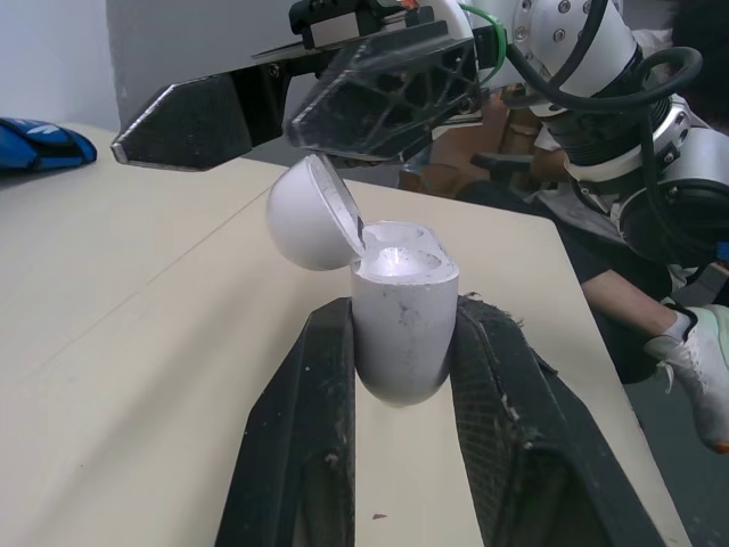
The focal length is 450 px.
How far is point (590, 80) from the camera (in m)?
0.228
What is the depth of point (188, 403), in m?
0.271
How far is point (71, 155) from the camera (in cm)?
58.3
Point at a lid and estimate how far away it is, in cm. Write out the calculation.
Location: (312, 215)
Edges: (287, 171), (340, 267)
Span in the image = sqrt((340 - 287)^2 + (267 - 171)^2) = 110 px
Physical span ≈ 2.1 cm
Depth = focal length * physical span / span in the image = 450 * 2.1 / 110 = 8.6 cm
